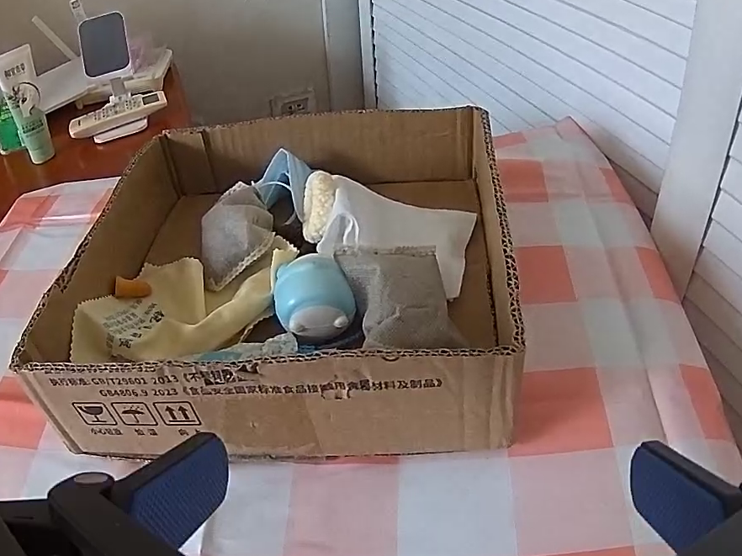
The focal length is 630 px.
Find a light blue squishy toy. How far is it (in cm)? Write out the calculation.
Pixel: (310, 298)
Edge pixels: (275, 316), (349, 285)
Size in pixels = sqrt((349 - 275)^2 + (316 - 285)^2) = 80 px
Actual size ≈ 4.3 cm
Distance from the camera = focal length * actual size / size in pixels = 630 * 4.3 / 80 = 33.9 cm
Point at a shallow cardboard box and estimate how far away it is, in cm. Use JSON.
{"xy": [285, 403], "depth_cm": 27.5}
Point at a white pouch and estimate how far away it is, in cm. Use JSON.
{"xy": [411, 226], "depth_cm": 40.9}
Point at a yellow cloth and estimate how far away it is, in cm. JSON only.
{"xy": [159, 323], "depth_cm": 35.9}
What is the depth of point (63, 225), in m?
0.476
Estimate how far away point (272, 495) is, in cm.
29.8
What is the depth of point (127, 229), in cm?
39.2
